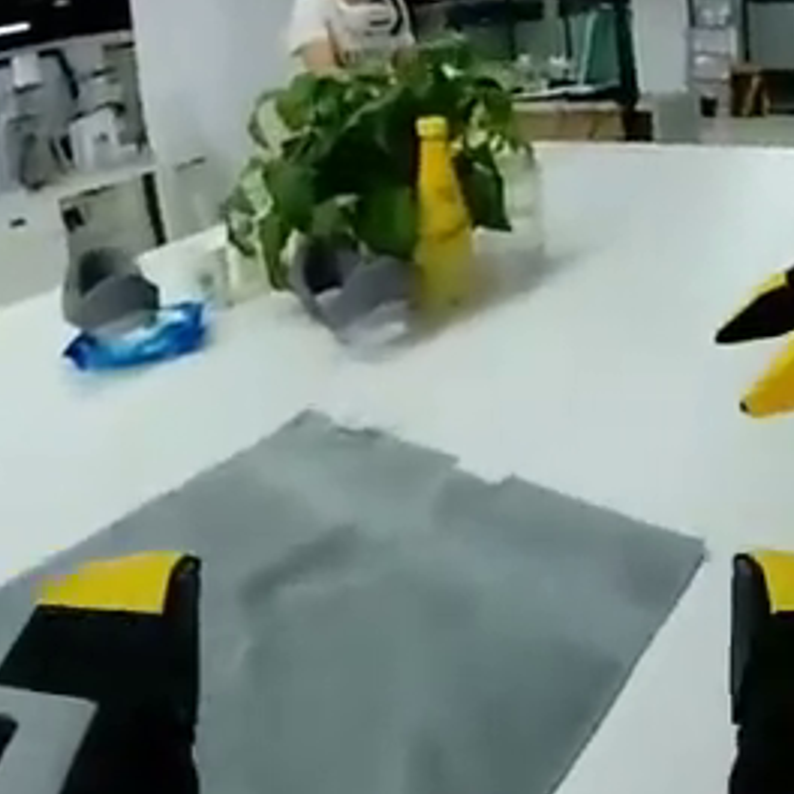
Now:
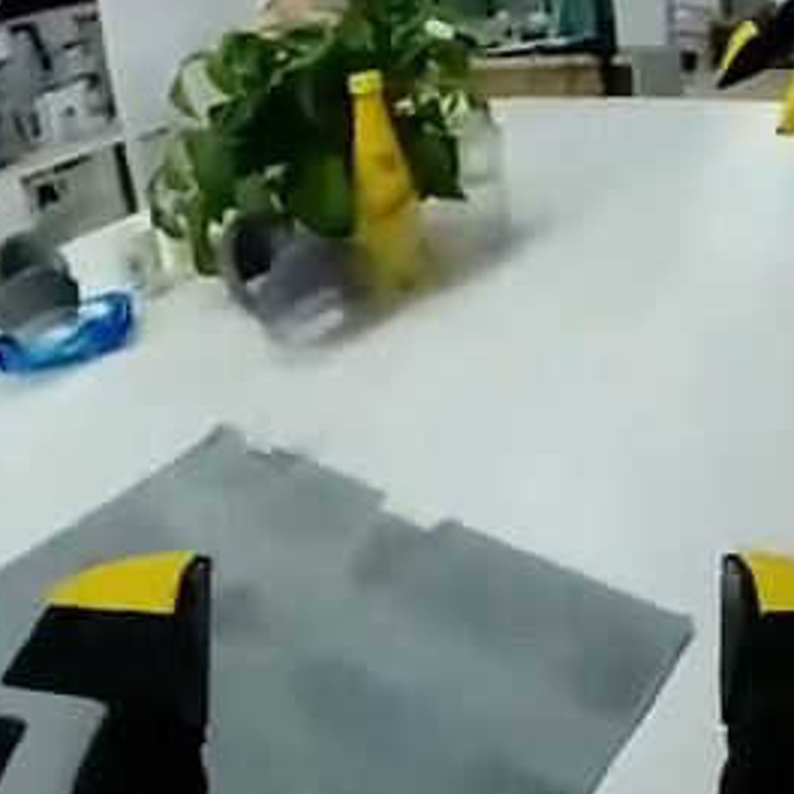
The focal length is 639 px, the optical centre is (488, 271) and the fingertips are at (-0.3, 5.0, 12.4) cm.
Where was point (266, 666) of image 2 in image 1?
[362, 588]
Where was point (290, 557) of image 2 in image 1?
[377, 507]
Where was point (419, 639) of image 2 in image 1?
[488, 563]
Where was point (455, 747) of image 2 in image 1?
[520, 637]
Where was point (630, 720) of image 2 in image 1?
[660, 614]
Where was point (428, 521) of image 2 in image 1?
[494, 478]
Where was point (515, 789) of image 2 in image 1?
[572, 665]
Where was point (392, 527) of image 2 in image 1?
[464, 483]
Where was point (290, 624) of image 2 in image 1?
[382, 556]
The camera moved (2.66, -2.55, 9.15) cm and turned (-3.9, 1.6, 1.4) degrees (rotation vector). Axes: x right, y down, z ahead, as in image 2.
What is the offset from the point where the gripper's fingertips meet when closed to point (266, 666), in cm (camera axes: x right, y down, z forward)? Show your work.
Same point in image 1: (362, 588)
Lens distortion: too large to triangulate
Estimated depth ≈ 23.8 cm
Right of the camera ≈ -10.1 cm
Down from the camera ≈ 18.0 cm
From the fingertips = (right, down, depth) - fingertips = (-10.1, 18.0, 23.8) - (-0.3, 5.0, 12.4) = (-9.8, 13.0, 11.4) cm
Between the fingers? no
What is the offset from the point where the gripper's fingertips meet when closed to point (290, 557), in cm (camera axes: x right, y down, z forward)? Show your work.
Same point in image 1: (377, 507)
Lens distortion: too large to triangulate
Estimated depth ≈ 30.6 cm
Right of the camera ≈ -10.6 cm
Down from the camera ≈ 15.3 cm
From the fingertips = (right, down, depth) - fingertips = (-10.6, 15.3, 30.6) - (-0.3, 5.0, 12.4) = (-10.3, 10.3, 18.2) cm
Between the fingers? no
